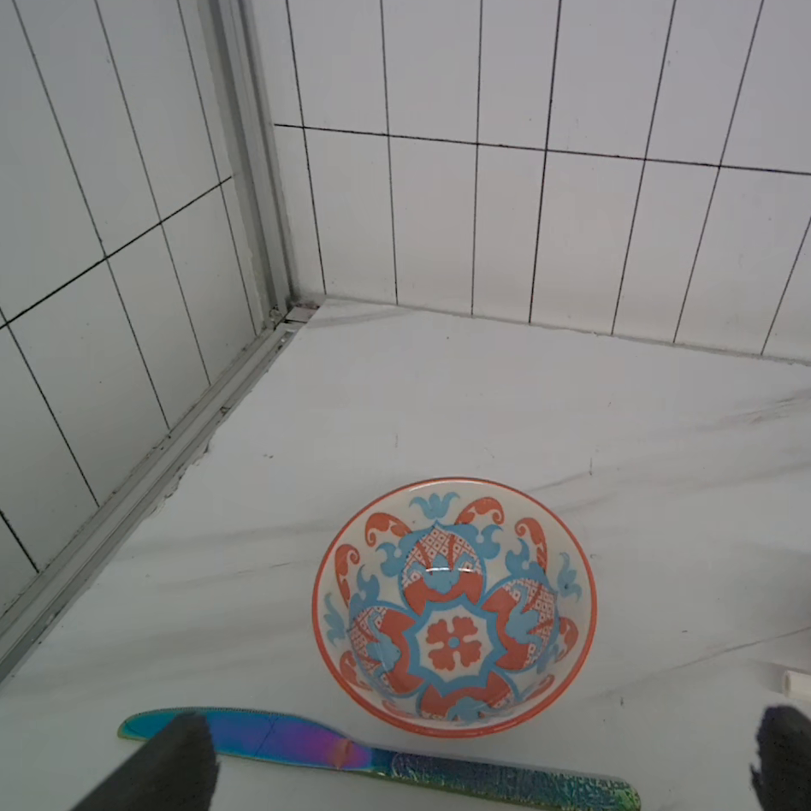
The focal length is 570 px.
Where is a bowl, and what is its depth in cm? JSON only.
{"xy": [457, 602], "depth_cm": 27.7}
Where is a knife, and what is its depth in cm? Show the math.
Pixel: (412, 765)
Edges: (135, 714), (640, 801)
Apparent size = √((640 - 135)² + (801 - 714)²) = 512 px
Real size ≈ 21.8 cm
Distance from the camera = focal length × real size / apparent size = 570 × 21.8 / 512 = 24.3 cm
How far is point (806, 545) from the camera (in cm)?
33.2
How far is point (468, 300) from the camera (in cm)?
55.3
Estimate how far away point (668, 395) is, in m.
0.44
